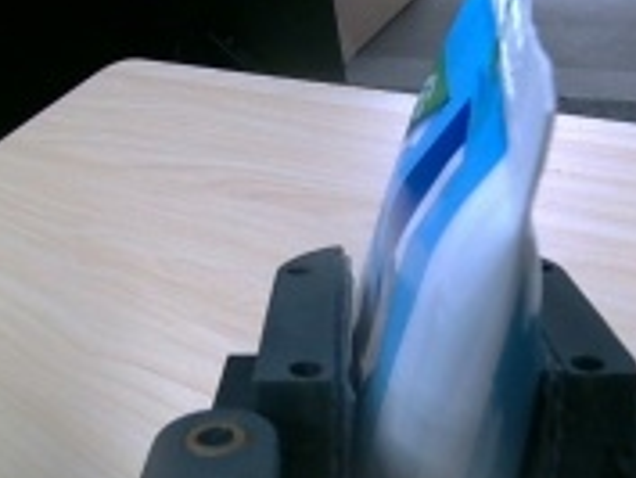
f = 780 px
Is the point at (616, 188) or is the point at (37, 156) the farther one from the camera?
point at (37, 156)

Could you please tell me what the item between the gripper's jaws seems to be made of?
It seems to be made of thin, flexible plastic film.

What's the distance from my viewpoint to the packet at (465, 267) (m)? Number only.
0.075

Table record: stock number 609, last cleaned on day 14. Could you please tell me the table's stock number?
609

Could you check if the point at (555, 253) is closer to the camera than 0.6 meters?
Yes

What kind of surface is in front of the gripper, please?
A light wood-grain tabletop

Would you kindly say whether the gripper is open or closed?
Partly open, around an item

